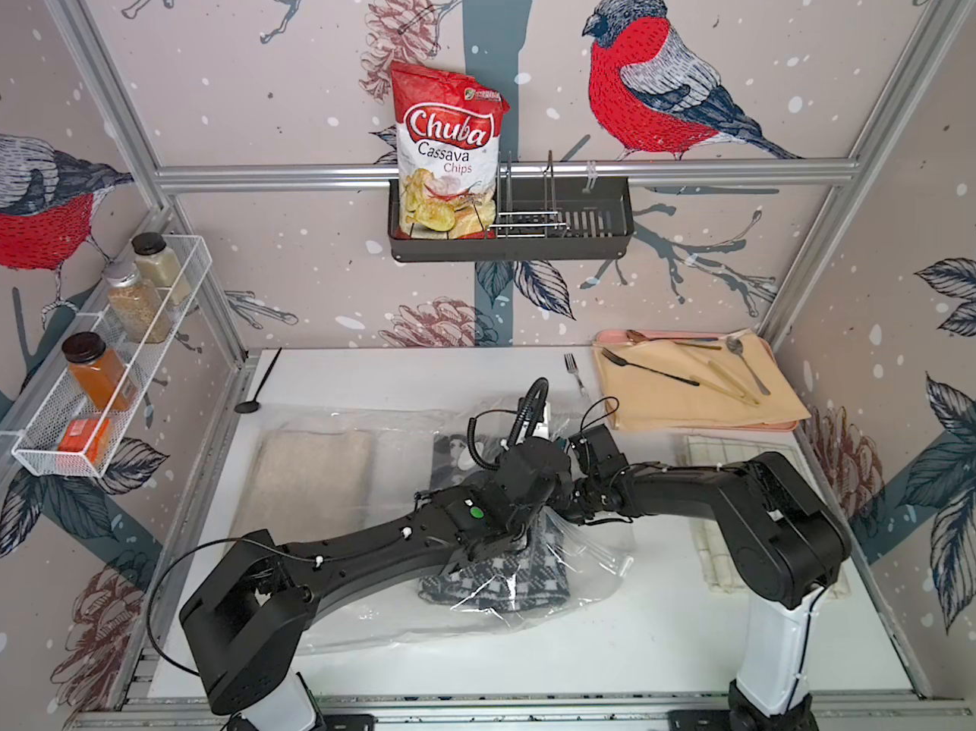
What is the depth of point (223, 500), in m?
1.01
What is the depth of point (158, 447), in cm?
98.8
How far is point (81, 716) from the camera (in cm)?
78.5
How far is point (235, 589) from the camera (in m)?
0.45
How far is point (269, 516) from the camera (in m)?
0.93
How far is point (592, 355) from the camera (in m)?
1.21
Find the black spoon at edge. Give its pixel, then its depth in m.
(250, 406), 1.141 m
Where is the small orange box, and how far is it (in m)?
(93, 433), 0.652 m
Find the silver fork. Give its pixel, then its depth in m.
(571, 364), 1.205 m
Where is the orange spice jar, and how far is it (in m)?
(99, 376), 0.682 m
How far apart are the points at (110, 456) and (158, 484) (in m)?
0.33
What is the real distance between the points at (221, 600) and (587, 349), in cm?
95.7
